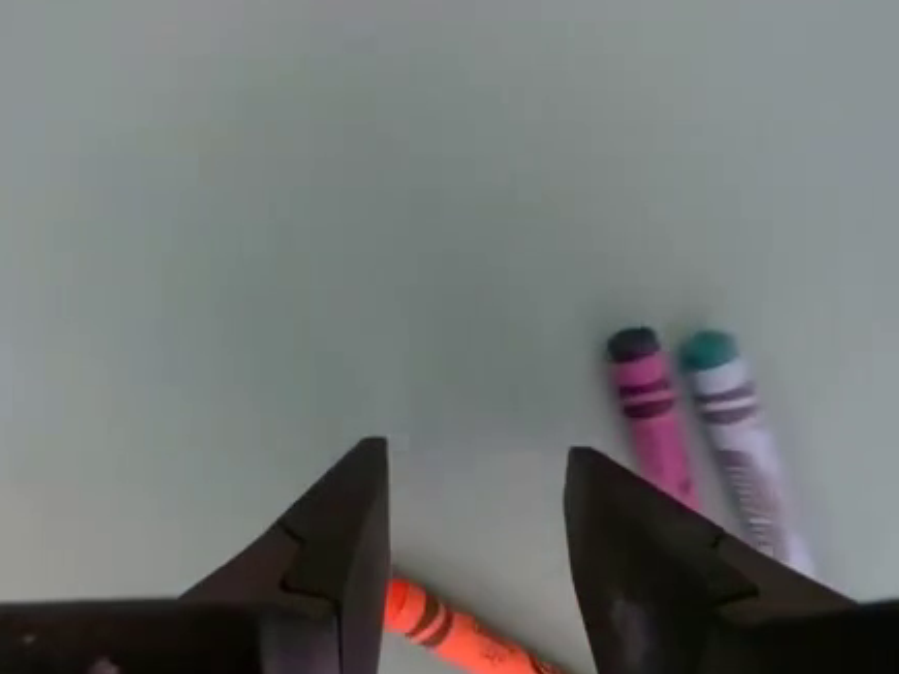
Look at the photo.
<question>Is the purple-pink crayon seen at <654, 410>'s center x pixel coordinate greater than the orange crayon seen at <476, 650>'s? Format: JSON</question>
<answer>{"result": "yes"}</answer>
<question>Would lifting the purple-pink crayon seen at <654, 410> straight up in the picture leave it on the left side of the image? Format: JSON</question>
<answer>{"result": "no"}</answer>
